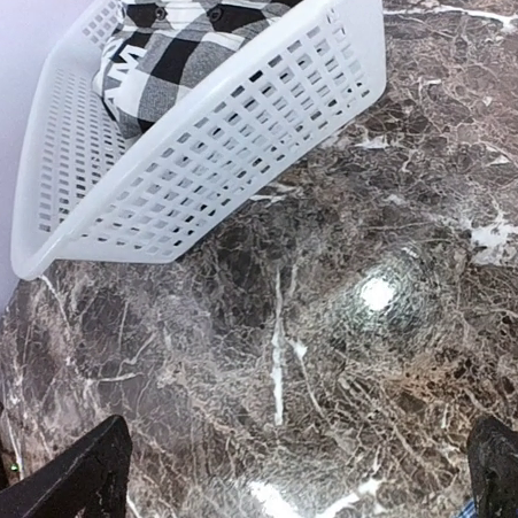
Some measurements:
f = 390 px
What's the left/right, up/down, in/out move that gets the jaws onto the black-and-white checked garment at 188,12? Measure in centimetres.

8.9 left / 13.8 up / 26.1 forward

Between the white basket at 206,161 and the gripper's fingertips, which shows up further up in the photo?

the white basket at 206,161

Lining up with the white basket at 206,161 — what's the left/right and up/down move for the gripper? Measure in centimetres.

4.6 left / 4.3 up

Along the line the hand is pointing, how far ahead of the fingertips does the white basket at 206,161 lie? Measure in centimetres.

12.1

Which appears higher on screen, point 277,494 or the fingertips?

the fingertips

